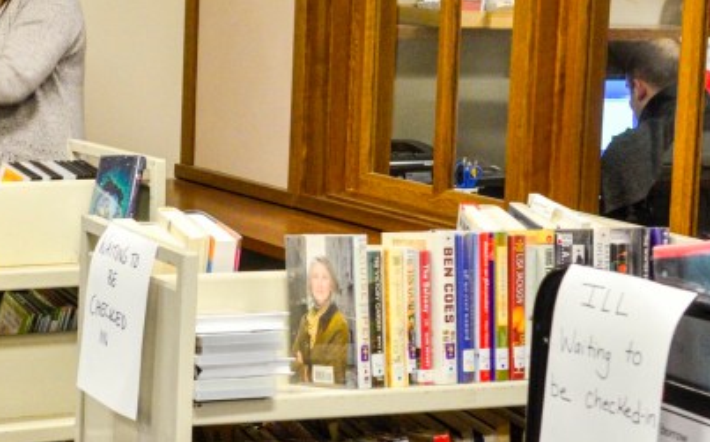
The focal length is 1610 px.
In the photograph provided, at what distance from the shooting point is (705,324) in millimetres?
1737

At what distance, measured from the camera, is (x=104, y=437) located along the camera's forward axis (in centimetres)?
259

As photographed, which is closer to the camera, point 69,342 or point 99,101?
point 69,342

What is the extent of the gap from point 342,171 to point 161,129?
0.91 m

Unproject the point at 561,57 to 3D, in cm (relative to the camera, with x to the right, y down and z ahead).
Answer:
(46, -36, 358)

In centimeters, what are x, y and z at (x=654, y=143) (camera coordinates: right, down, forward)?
(61, -16, 330)

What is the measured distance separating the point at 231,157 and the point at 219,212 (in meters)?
0.41

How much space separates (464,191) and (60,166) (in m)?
1.01

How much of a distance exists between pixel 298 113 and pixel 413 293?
6.38 ft

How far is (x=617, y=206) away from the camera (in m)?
3.44

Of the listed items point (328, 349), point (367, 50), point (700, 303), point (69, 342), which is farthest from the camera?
point (367, 50)

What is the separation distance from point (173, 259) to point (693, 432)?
2.83 feet

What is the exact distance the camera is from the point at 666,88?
3273 mm

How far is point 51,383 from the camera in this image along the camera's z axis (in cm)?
322

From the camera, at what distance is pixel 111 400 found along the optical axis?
2.42 metres

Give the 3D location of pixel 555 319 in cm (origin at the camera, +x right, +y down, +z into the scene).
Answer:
(23, 11, 185)

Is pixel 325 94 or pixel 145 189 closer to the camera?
pixel 145 189

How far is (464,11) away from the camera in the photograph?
12.6ft

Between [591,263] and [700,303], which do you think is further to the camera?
[591,263]

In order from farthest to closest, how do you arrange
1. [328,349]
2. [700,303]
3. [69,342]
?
[69,342] → [328,349] → [700,303]

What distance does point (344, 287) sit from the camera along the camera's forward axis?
2487 mm

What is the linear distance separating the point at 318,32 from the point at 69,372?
1465 millimetres

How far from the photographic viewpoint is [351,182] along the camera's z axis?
430 centimetres
